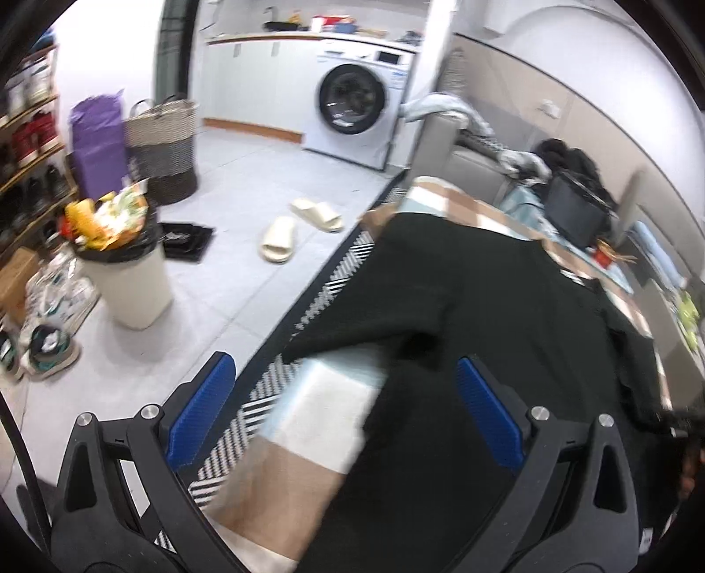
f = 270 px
Input: I'm trying to figure out if the point at (435,453) or the point at (228,176) is closer to the camera. Which?
Output: point at (435,453)
Input: camera distance: the point at (173,303) less than the point at (178,399)?
Output: No
Input: Camera distance of the point at (363,483) in cm? Number only.
Output: 12.3
